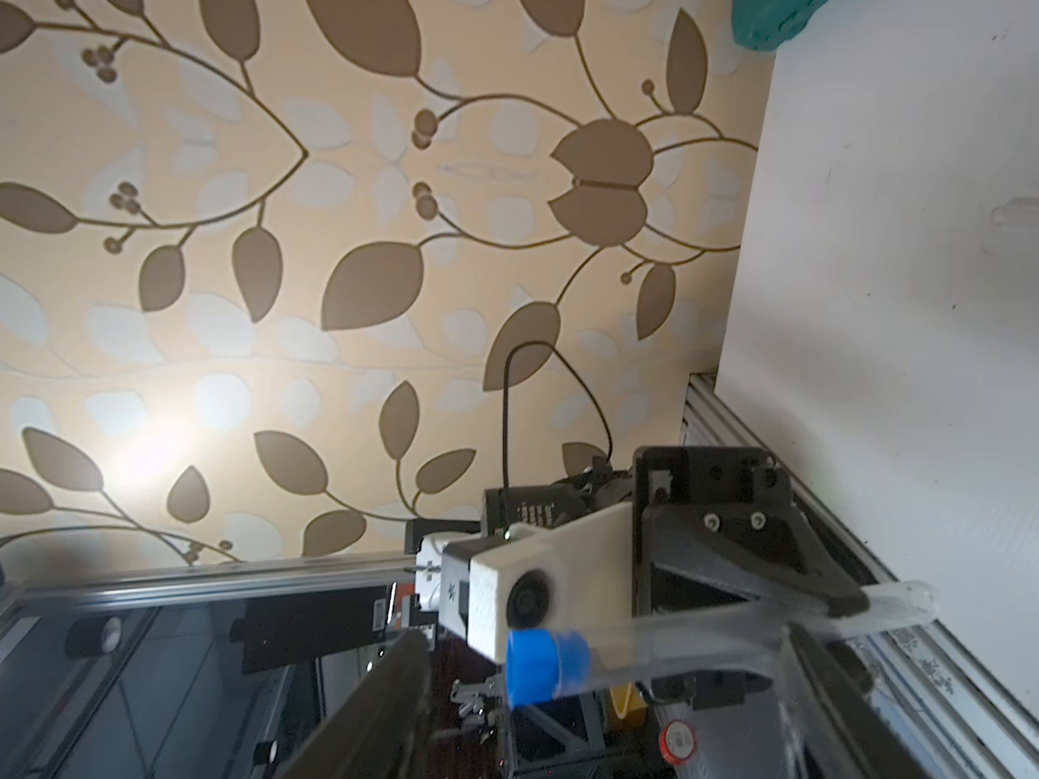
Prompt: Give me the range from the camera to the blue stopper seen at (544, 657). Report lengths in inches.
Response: 5.4 in

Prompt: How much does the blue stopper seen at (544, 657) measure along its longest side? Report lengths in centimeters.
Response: 2.2 cm

